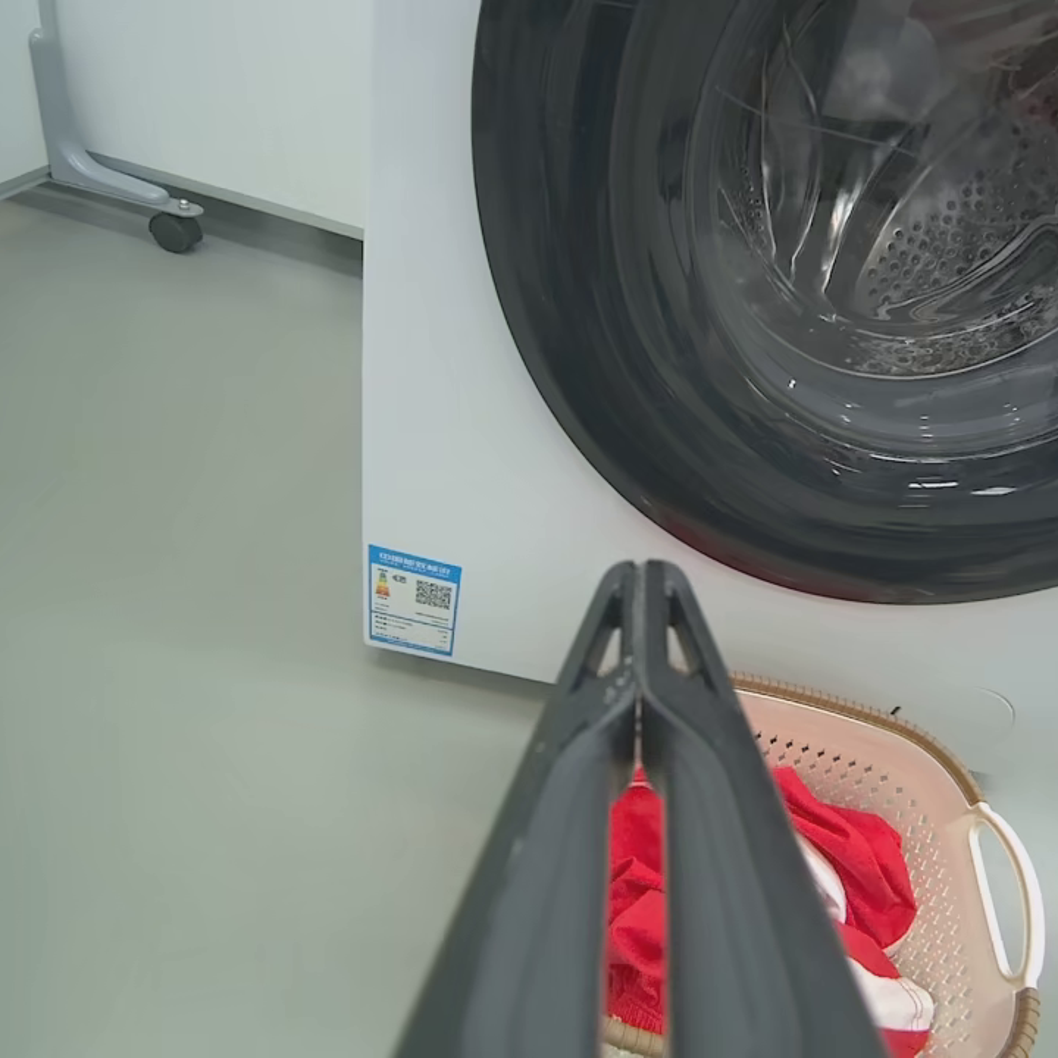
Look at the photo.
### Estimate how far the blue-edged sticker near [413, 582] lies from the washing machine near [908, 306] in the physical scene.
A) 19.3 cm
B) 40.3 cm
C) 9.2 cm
B

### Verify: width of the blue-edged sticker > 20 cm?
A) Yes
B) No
B

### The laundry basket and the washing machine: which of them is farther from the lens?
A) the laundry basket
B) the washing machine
A

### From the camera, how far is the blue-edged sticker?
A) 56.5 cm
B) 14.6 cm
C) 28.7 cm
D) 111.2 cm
A

